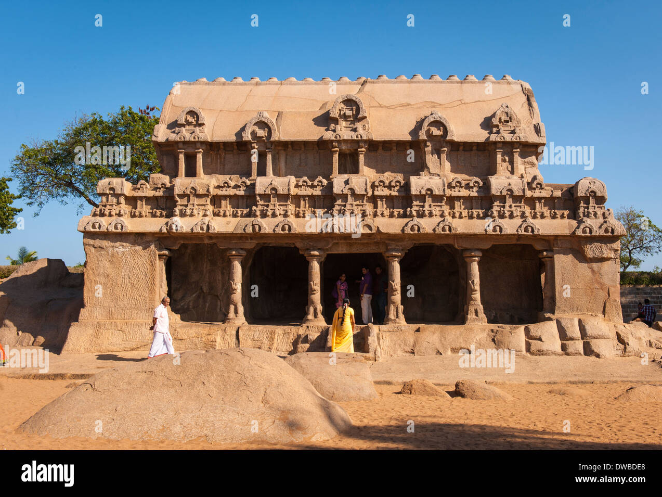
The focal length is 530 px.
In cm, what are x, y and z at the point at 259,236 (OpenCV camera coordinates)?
(-179, -31, 1328)

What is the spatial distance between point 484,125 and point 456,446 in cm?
1007

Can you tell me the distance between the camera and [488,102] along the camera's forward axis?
14.5 meters

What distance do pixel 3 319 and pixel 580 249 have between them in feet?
50.3

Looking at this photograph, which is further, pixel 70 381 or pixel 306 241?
pixel 306 241

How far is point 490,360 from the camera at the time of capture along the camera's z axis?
465 inches

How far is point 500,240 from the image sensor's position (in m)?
13.1

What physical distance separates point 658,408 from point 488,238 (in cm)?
567

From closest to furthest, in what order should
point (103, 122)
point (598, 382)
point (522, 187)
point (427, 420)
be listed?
point (427, 420)
point (598, 382)
point (522, 187)
point (103, 122)

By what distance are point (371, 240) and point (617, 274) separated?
591cm

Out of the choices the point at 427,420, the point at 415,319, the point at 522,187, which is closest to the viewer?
the point at 427,420

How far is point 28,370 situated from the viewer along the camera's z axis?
11310 millimetres

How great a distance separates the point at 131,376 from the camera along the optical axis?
723 centimetres

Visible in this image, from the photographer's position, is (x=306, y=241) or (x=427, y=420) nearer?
(x=427, y=420)

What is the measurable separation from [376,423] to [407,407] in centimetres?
116

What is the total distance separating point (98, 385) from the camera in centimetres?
713

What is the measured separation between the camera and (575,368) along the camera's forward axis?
1121cm

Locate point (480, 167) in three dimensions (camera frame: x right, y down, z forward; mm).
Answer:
(4030, -2191, 14255)

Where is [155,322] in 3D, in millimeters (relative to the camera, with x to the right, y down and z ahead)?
(-3707, 1562, 11204)

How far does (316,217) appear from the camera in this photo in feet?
43.5

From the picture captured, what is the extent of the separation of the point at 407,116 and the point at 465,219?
3.36m

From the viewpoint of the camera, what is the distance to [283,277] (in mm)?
17445
